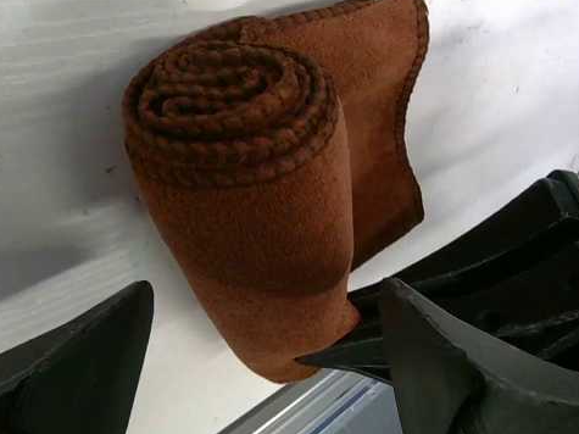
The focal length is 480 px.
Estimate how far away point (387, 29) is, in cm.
17.6
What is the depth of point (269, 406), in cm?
30.4
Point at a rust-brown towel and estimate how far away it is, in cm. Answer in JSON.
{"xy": [265, 123], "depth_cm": 11.9}
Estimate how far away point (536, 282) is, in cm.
16.9
